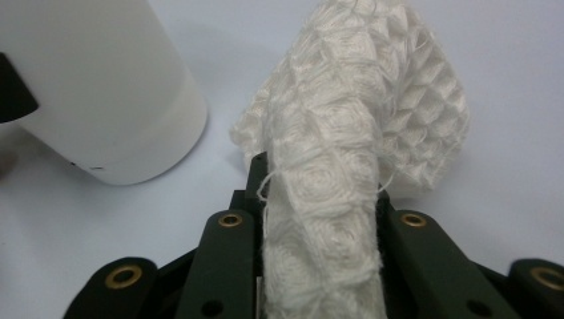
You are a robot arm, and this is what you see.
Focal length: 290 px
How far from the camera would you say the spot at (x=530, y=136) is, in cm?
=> 16.8 centimetres from the camera.
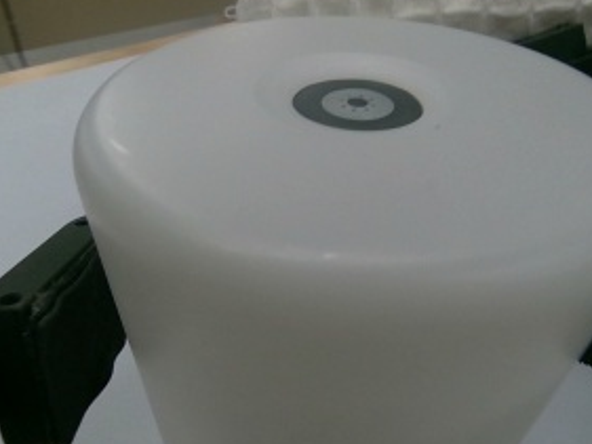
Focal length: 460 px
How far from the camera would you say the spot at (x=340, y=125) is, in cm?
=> 5.7 centimetres from the camera.
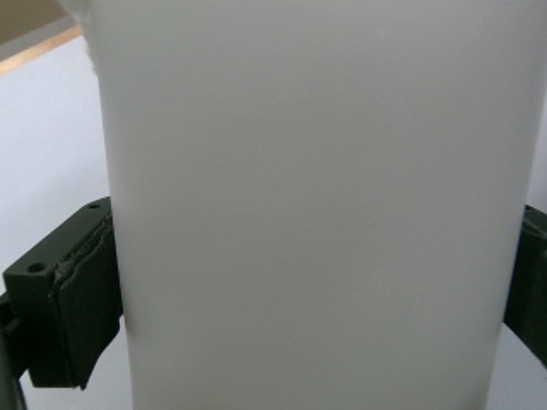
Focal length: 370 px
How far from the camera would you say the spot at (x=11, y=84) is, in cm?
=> 32.1 centimetres from the camera.
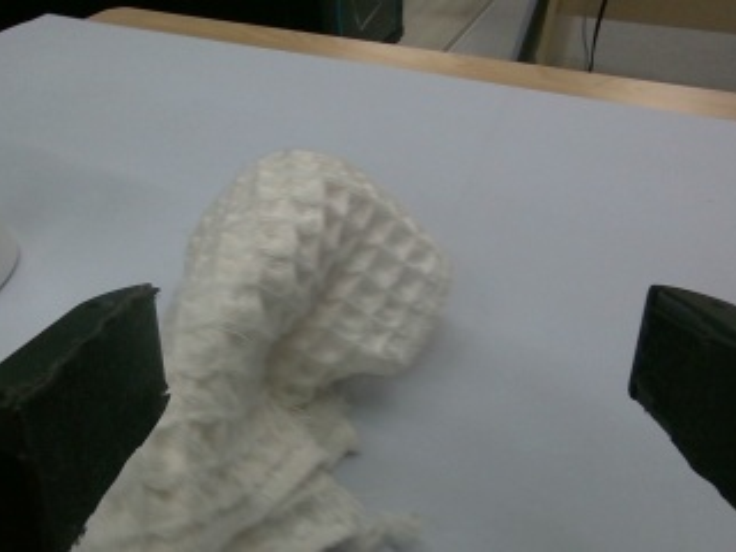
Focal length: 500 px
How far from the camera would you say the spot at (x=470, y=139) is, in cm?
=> 32.4 centimetres from the camera.
